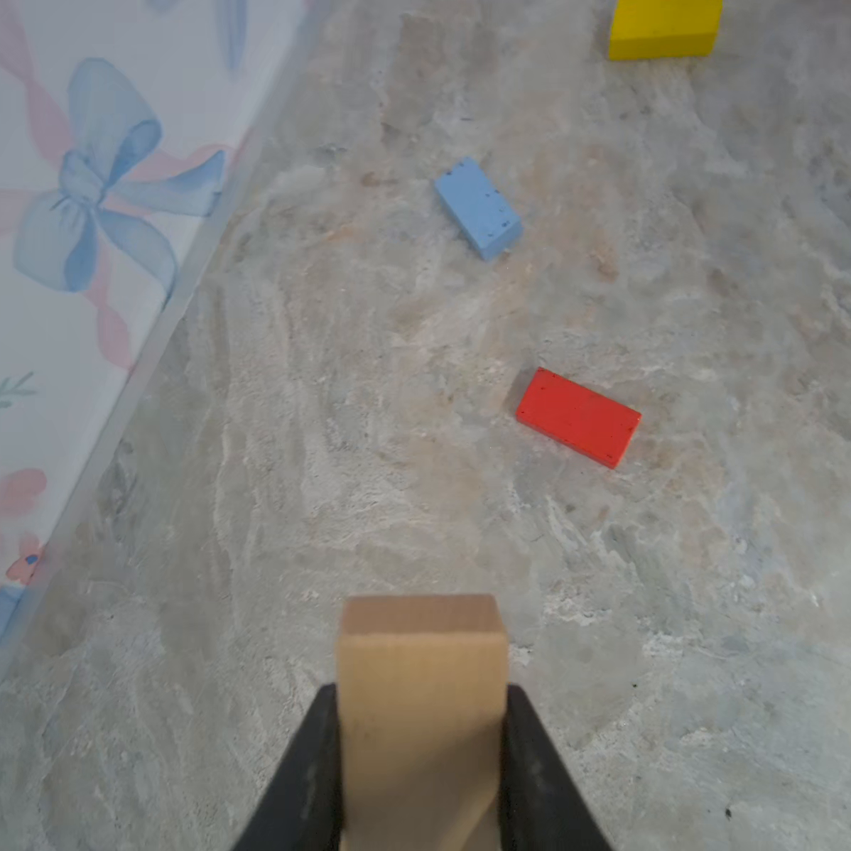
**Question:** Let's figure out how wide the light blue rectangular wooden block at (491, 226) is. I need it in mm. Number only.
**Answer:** 31

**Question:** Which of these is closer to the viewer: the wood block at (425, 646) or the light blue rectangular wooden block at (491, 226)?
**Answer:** wood block

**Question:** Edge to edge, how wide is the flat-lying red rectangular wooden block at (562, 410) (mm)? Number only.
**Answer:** 31

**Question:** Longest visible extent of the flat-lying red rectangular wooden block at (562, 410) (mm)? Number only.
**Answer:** 59

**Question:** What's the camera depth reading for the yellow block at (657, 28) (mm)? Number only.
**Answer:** 292

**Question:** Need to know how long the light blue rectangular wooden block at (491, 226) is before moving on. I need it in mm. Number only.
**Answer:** 63

